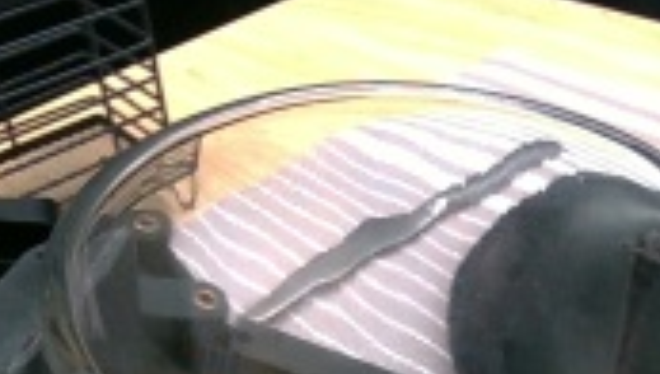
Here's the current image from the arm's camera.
Euclidean distance the surface at <539, 311> to the surface at <288, 43> (mm): 476
farther one between the surface at <288, 43> and the surface at <539, 311>: surface at <288, 43>
camera distance difference the surface at <570, 62> vs the surface at <581, 204> (mm): 416
distance between the surface at <474, 215> and the surface at <616, 280> (mm): 22
